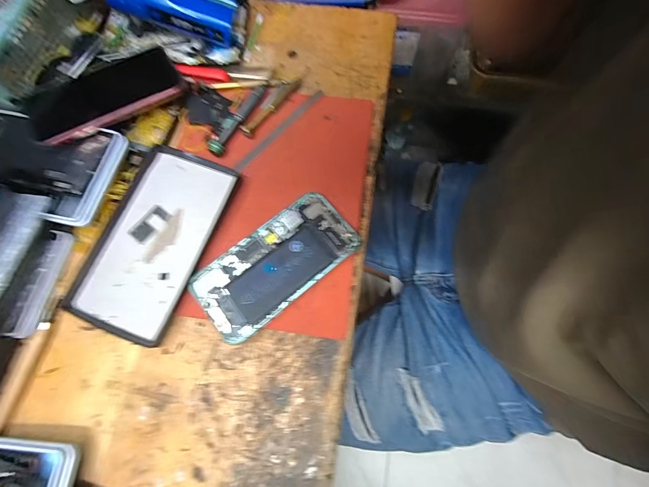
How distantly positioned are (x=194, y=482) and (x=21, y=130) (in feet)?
1.213

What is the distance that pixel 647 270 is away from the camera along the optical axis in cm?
20.0

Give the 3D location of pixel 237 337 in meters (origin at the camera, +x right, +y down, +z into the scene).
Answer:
(-0.075, 0.081, 0.274)

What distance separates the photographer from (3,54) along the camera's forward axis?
0.315 meters

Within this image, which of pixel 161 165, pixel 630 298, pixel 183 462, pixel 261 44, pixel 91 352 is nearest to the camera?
pixel 630 298

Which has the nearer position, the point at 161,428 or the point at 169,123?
the point at 161,428

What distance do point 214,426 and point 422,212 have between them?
381 mm

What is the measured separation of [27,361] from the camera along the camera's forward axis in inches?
10.92

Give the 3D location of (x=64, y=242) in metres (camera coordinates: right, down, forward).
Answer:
(-0.248, -0.001, 0.304)

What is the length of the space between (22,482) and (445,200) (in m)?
0.516

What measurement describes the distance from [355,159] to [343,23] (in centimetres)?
18.8

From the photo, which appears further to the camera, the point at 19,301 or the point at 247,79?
the point at 247,79

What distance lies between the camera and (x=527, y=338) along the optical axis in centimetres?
30.7

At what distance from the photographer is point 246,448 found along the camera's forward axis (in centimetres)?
25.7

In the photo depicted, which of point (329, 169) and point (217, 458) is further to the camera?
point (329, 169)

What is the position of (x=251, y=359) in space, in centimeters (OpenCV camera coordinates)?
(-6.4, 10.2, 27.8)

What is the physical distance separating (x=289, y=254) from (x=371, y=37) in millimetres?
287

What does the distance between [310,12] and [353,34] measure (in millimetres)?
64

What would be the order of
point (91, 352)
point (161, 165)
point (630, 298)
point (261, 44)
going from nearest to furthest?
point (630, 298) < point (91, 352) < point (161, 165) < point (261, 44)

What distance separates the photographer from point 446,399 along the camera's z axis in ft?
1.352

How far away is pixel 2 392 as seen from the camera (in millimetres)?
270

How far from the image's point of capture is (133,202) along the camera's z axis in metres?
0.315

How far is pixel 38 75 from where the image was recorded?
351mm
